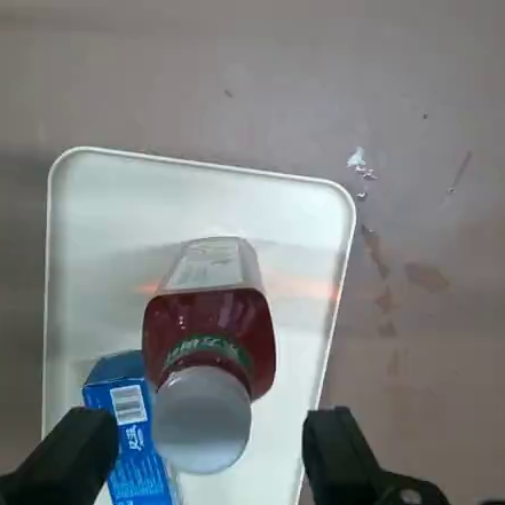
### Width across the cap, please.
about 0.037 m

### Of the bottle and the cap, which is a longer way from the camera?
the bottle

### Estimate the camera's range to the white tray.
about 0.388 m

